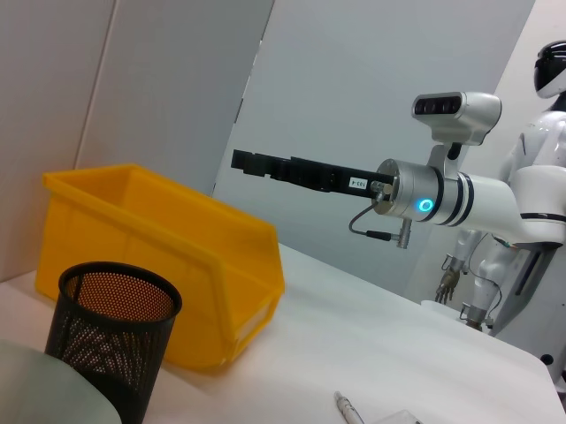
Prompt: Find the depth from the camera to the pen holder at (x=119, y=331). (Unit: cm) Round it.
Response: 34 centimetres

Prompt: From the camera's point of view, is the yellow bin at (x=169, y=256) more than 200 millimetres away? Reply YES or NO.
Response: YES

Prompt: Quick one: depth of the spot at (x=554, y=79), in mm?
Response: 1893 millimetres

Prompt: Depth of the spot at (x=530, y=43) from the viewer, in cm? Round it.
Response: 240 centimetres

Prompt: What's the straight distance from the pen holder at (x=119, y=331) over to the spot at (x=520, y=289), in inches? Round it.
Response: 76 inches

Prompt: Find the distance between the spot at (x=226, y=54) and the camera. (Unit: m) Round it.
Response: 0.79 metres

